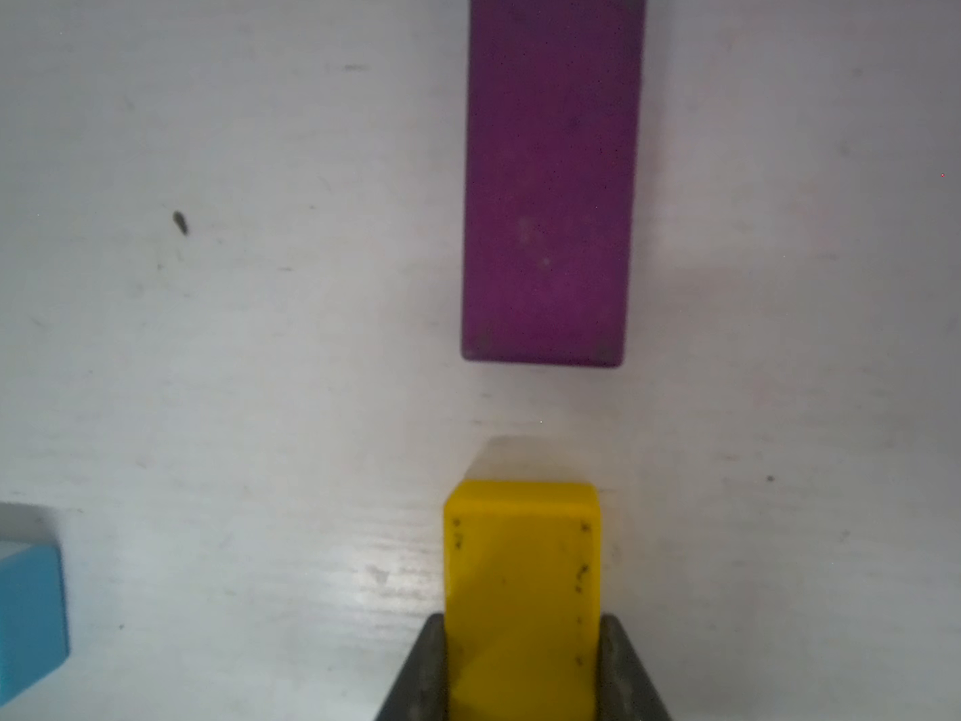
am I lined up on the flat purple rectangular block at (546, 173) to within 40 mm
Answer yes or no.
no
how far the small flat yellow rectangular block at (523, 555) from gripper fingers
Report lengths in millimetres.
27 mm
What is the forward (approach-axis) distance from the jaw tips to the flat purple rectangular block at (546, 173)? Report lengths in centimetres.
2.0 cm
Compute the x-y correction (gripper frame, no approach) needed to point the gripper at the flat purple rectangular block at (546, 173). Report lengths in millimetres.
right: 4 mm / up: 82 mm
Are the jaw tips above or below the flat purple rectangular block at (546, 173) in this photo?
below
